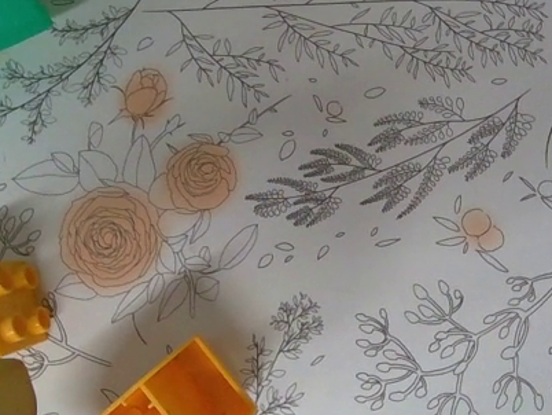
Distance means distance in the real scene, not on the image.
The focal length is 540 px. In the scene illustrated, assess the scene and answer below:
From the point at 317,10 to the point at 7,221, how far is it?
0.476 feet

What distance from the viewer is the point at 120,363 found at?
202mm

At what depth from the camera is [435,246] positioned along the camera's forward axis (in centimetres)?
19.6

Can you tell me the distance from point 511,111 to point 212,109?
11.4 cm

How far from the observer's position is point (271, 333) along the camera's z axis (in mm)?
198

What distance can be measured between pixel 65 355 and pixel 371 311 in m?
0.114

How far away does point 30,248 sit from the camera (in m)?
0.207

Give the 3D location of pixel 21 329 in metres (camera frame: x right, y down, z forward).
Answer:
(-0.084, 0.040, 0.180)

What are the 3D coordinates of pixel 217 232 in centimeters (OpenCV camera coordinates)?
(-2.2, 0.9, 20.2)

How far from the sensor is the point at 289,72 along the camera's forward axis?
0.204 metres

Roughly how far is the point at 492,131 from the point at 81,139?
6.18 inches

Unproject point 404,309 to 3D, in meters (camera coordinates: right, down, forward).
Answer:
(0.047, 0.037, 0.195)

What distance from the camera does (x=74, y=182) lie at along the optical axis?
208 millimetres

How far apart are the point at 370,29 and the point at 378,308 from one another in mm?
106

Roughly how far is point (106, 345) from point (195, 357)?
0.132 feet

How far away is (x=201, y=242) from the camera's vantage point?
0.203 m

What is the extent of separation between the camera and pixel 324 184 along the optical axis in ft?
0.658

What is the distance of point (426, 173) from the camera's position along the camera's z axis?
0.198 metres
